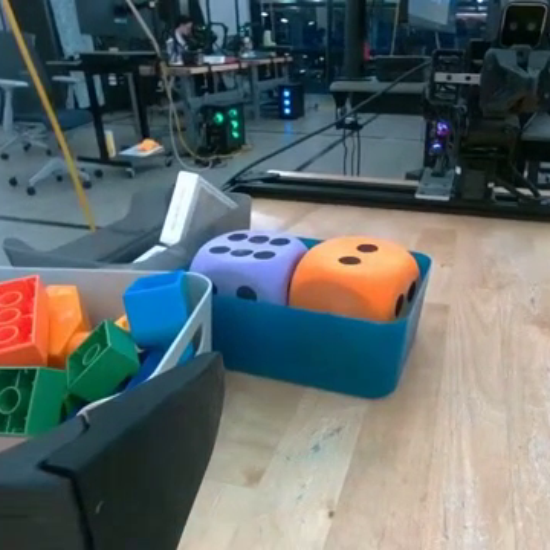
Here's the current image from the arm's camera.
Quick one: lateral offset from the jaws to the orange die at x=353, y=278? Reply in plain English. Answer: 0.8 cm left, approximately.
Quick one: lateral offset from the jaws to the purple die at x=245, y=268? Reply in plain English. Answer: 8.7 cm left, approximately.
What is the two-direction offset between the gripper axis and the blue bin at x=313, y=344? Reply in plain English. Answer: Move 3.5 cm left and 10.2 cm down.
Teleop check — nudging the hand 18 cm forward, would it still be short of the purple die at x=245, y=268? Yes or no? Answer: yes
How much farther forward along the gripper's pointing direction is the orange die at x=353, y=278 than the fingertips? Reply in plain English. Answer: Still 23.0 cm.
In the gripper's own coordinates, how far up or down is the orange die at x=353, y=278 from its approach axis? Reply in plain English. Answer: Shift 6.2 cm down.
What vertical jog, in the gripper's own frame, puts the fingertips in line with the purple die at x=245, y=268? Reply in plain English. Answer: Move 6.0 cm down.
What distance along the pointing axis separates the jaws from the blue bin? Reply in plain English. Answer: 20.7 cm more.
